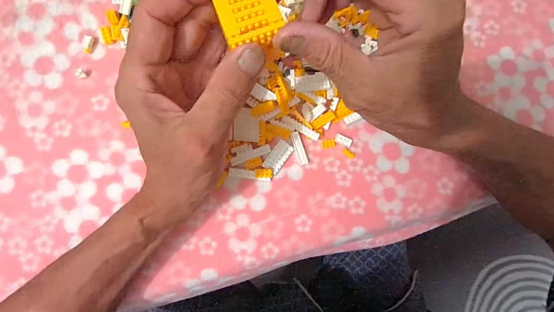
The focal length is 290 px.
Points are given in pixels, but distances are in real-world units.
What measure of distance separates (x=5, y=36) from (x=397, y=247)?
1.760ft

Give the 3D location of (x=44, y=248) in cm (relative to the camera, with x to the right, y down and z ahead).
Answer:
(-20.5, 8.2, 25.6)

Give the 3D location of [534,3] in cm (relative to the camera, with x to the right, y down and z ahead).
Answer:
(27.3, -16.2, 30.5)

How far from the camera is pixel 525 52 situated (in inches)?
11.87

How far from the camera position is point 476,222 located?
1.840 ft

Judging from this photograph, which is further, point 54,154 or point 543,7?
point 543,7

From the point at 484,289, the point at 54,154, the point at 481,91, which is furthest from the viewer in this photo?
the point at 484,289

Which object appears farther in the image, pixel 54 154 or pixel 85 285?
pixel 54 154

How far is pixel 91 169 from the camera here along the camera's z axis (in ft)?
0.869

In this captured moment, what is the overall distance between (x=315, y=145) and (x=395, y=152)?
0.080 m

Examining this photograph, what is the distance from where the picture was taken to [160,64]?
168 mm

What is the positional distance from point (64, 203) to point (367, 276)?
0.412 metres

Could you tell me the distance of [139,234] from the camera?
0.197m

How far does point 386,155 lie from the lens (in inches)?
11.12

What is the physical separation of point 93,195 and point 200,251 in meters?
0.109

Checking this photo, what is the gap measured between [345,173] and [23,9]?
13.34 inches

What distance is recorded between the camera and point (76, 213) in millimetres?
261

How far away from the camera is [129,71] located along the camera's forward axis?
0.161m

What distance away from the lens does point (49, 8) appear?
0.896ft

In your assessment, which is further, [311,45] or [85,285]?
[85,285]

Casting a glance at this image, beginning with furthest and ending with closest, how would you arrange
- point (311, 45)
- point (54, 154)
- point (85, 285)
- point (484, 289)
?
point (484, 289) > point (54, 154) > point (85, 285) > point (311, 45)

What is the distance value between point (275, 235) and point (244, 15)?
189 mm

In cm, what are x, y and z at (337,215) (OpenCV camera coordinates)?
(5.8, 5.7, 27.6)
